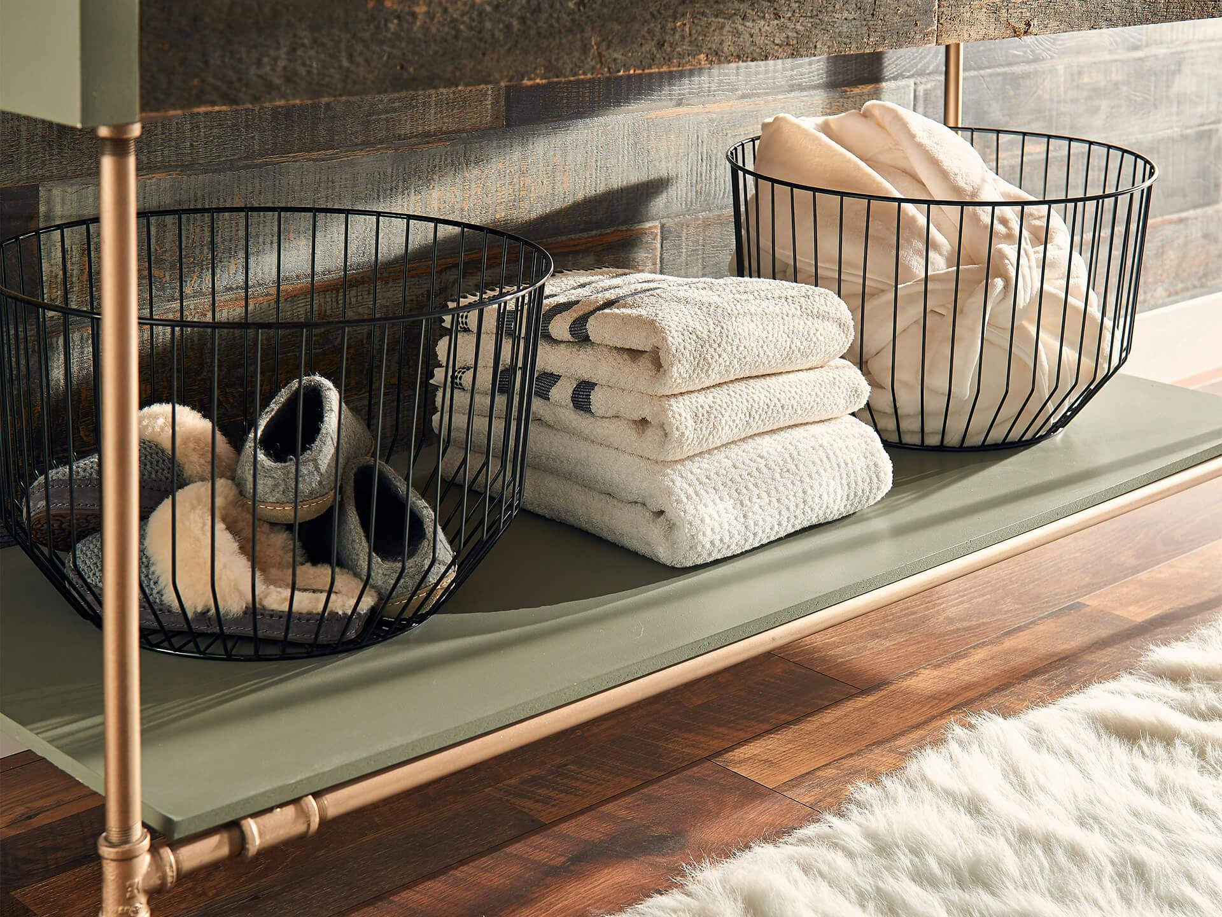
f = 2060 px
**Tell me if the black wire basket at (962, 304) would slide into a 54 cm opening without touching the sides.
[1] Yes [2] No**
1

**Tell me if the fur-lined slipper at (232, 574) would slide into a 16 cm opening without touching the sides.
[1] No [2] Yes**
2

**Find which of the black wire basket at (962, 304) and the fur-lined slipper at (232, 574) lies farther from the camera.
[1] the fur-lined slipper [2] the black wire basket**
2

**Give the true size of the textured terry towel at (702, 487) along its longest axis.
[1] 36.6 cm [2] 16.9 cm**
1

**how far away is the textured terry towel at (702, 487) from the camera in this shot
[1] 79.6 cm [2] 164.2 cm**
2

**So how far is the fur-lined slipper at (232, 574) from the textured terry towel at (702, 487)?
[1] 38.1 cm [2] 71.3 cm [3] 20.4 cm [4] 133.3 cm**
1

